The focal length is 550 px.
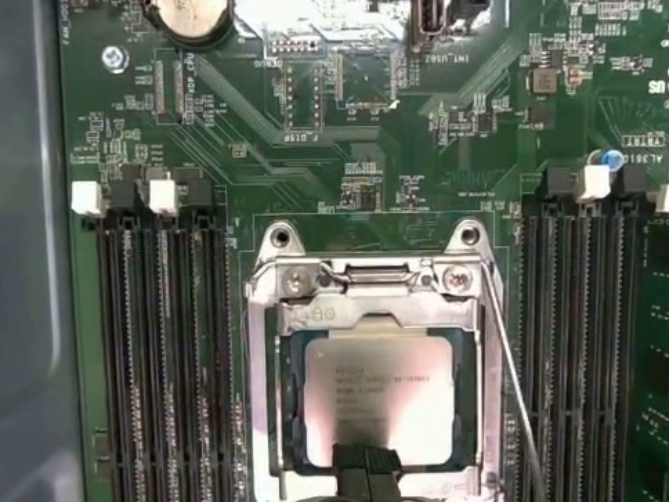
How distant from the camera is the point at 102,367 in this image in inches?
6.47

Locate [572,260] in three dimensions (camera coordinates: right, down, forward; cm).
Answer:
(7.1, 0.3, 16.2)

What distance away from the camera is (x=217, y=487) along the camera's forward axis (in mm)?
168

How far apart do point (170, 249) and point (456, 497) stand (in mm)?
111

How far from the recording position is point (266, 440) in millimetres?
167

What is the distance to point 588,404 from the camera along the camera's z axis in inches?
6.53

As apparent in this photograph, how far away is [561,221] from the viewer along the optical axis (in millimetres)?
159

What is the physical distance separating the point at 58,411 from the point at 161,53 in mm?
109

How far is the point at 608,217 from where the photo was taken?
6.25 inches

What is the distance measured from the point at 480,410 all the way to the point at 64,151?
0.147 meters

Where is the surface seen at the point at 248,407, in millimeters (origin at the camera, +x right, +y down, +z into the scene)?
(-26, 48, 166)

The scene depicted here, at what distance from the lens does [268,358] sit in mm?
164

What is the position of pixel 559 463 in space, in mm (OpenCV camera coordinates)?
(70, 66, 168)

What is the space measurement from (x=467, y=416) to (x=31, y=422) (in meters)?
0.125

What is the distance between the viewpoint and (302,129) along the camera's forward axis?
0.161 m

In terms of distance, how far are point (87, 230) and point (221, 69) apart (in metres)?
0.061

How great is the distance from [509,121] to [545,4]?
1.37 inches

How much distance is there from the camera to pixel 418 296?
15.9 cm
